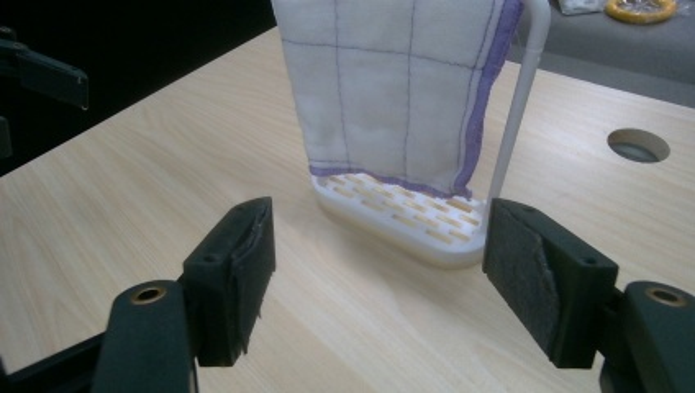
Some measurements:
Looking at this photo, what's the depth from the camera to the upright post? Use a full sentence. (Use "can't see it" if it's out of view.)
The upright post appears at a camera distance of 0.183m.
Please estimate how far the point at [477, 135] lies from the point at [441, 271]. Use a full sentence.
The distance separating the point at [477, 135] and the point at [441, 271] is roughly 0.118m.
